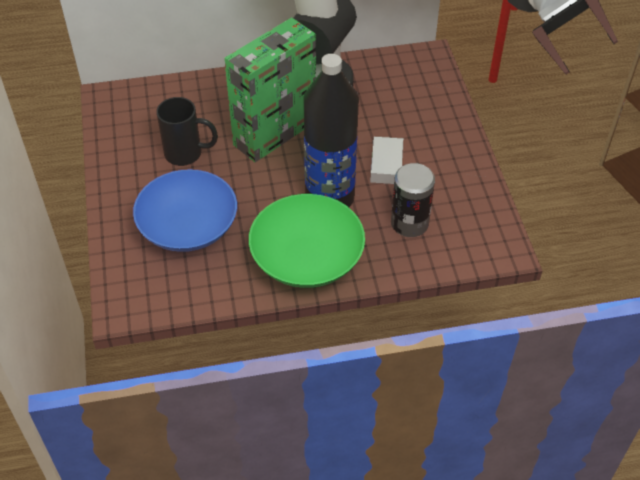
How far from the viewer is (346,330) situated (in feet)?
8.139

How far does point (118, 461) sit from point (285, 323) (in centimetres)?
137.2

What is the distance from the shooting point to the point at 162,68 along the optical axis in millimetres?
2023

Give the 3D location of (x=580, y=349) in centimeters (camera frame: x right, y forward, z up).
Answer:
(30.5, 112.9, -12.8)

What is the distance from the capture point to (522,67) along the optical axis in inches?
122.45

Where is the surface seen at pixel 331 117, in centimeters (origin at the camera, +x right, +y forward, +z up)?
(1.8, 149.9, 19.0)

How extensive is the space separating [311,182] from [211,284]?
0.242m

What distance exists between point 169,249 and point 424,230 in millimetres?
431

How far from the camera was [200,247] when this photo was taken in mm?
1587

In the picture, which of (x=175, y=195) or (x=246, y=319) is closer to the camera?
(x=246, y=319)

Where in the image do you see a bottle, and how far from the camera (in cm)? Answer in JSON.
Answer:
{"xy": [331, 133], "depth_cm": 152.6}

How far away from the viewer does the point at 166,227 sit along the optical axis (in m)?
1.657

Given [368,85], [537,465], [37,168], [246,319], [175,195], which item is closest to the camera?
[537,465]

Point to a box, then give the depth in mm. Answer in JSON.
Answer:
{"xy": [270, 87], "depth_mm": 1655}

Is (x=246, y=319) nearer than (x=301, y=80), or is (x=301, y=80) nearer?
(x=246, y=319)

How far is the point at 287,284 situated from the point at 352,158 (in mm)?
239

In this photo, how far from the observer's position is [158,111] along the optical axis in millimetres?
1695

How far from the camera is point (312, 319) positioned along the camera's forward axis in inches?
98.50

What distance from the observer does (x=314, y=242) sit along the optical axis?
1.637 m
